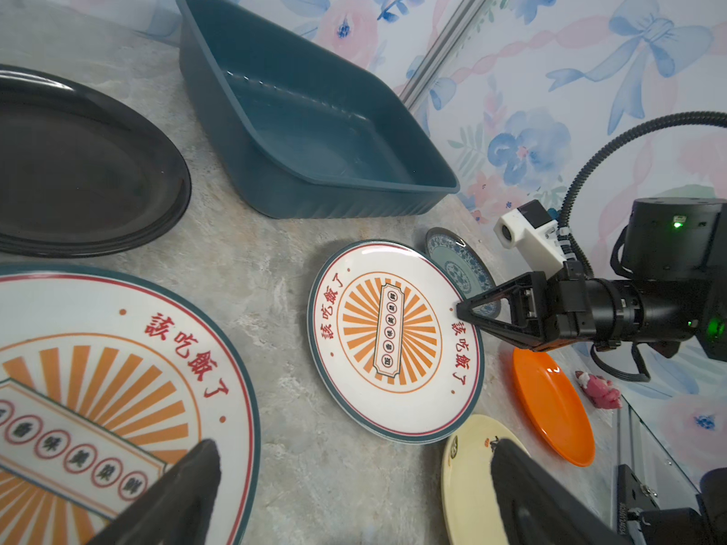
| the patterned plate at pixel (460, 264) horizontal side vs hand | right |
| the patterned plate at pixel (460, 264) forward distance from tips along the approach axis (m) | 0.371 |
